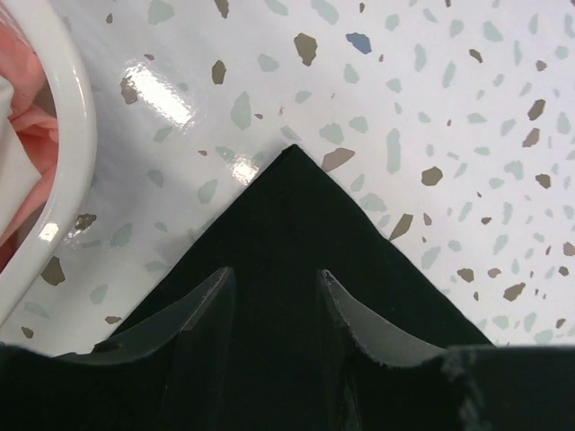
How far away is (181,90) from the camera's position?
20.5 centimetres

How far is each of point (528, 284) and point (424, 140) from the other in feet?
0.56

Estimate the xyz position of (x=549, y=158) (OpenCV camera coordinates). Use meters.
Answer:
(0.217, -0.051, 0.294)

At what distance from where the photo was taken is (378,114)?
0.24m

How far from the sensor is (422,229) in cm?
26.8

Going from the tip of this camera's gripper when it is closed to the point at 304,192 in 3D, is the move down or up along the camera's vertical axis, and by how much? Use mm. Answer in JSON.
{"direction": "up", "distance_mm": 42}

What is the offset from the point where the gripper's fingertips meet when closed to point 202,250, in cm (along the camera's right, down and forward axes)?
(-4.9, -0.4, 7.2)

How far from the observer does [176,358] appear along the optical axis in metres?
0.07

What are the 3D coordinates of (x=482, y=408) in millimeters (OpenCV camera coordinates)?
(17, 17, 30)

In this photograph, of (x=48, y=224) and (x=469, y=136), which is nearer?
(x=48, y=224)

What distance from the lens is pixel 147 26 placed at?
0.637 ft

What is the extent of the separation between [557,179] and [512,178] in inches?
1.99

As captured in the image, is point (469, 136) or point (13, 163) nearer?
point (13, 163)

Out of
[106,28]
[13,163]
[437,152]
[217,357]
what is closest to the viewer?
[217,357]

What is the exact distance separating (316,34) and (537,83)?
0.19 m

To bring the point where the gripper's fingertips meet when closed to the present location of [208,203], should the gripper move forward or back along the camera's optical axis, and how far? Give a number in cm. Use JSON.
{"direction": "forward", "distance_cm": 7.1}

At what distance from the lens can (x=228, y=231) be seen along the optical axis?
0.22m

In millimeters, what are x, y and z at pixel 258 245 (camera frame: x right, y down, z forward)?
(-23, 18, 230)

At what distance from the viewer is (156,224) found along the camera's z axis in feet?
0.69

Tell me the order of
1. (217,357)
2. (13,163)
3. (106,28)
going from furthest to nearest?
(106,28) → (13,163) → (217,357)

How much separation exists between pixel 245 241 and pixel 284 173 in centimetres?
5.1

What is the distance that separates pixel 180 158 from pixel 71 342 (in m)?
0.13

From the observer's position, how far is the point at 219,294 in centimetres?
11.4

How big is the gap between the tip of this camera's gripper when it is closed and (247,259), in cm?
8.5

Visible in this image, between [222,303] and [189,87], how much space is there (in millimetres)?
142

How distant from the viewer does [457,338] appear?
29.0 centimetres

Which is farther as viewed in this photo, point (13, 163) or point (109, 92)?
point (109, 92)
